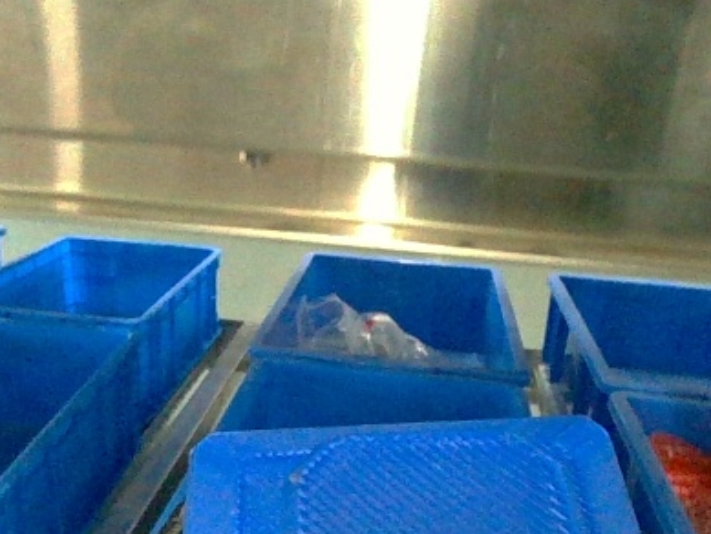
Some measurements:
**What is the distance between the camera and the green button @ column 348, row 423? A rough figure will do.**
no green button visible

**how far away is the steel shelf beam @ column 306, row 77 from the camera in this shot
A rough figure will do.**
0.25 m

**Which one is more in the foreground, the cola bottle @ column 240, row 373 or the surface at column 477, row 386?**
no cola bottle visible

